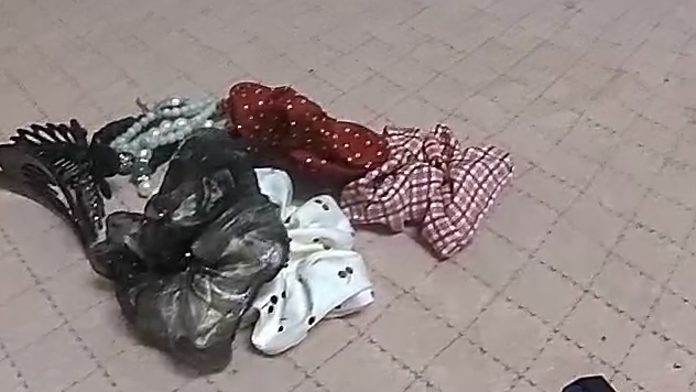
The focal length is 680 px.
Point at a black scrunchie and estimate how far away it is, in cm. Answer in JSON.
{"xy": [189, 261], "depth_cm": 27.6}
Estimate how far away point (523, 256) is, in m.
0.328
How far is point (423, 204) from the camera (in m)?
0.340
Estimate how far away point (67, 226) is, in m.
0.370
